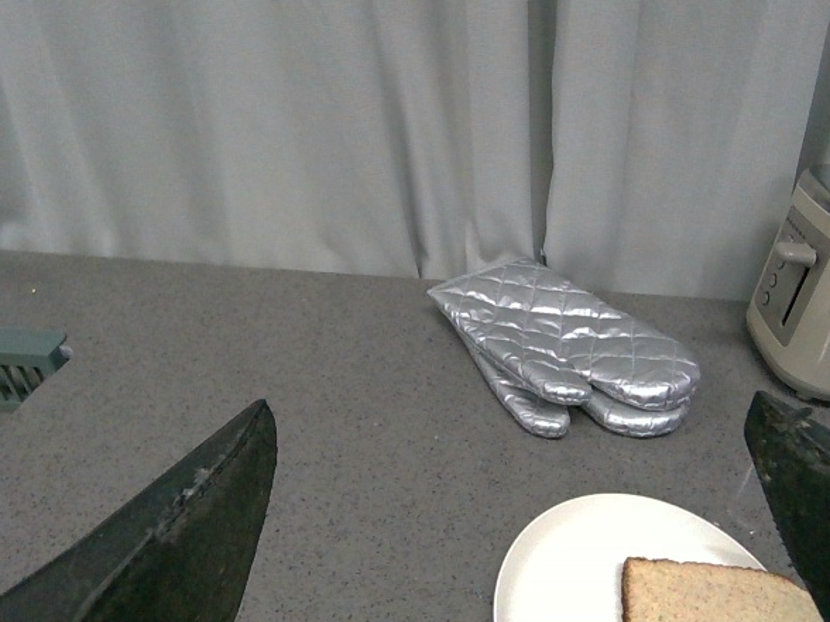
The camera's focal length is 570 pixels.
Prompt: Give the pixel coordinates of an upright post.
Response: No upright post in view, so I can't say.

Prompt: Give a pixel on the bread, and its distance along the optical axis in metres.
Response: (720, 602), 0.352 m

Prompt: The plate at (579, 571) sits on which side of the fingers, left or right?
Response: right

